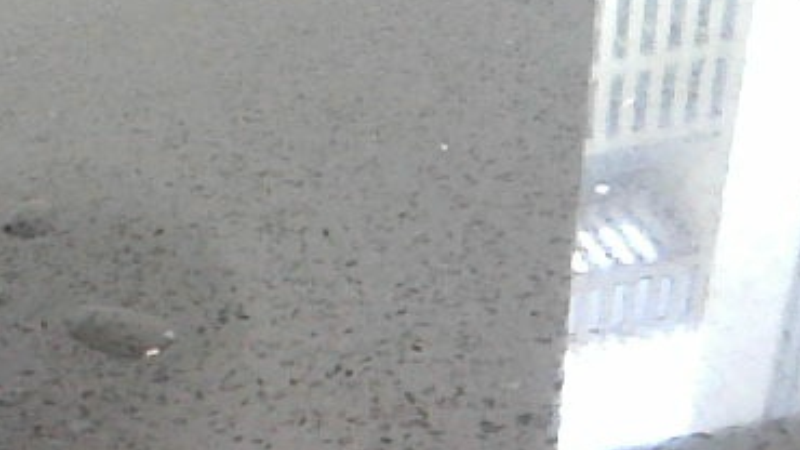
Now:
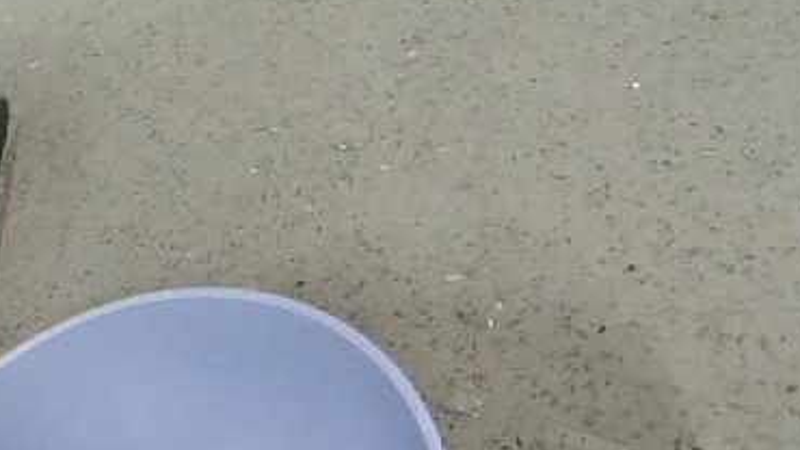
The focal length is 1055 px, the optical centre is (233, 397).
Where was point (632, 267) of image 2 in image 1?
[200, 187]
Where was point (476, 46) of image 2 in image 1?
[78, 53]
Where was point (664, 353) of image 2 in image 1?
[222, 245]
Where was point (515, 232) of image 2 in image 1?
[84, 168]
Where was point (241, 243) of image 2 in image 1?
out of view
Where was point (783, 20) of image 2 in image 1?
[367, 32]
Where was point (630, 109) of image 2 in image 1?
[218, 86]
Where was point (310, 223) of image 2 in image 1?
out of view
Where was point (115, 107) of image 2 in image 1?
out of view
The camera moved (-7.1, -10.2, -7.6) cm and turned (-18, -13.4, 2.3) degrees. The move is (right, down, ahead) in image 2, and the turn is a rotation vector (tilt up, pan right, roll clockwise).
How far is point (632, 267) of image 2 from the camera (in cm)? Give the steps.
In image 1: (200, 187)
Lens distortion: small
Corrected for the turn = (200, 187) rotated by (18, 13.4, -2.3) degrees = (446, -208)
Disparity in y = -208 − 267 = -475 px
Pixels from centre = -208 − 397 = -605 px
Depth = (focal length × move down − pixels from centre × move ahead) ÷ disparity = (1055 × (-10.2) − (-605) × (-7.6)) ÷ (-475) = (-10761 − 4598) ÷ (-475) = -15359 ÷ (-475) = 32.3 cm
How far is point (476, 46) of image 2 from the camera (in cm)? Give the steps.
In image 1: (78, 53)
Lens distortion: small
Corrected for the turn = (78, 53) rotated by (18, 13.4, -2.3) degrees = (300, -364)
Disparity in y = -364 − 46 = -410 px
Pixels from centre = -364 − 397 = -761 px
Depth = (focal length × move down − pixels from centre × move ahead) ÷ disparity = (1055 × (-10.2) − (-761) × (-7.6)) ÷ (-410) = (-10761 − 5783.6) ÷ (-410) = -16544.6 ÷ (-410) = 40.4 cm
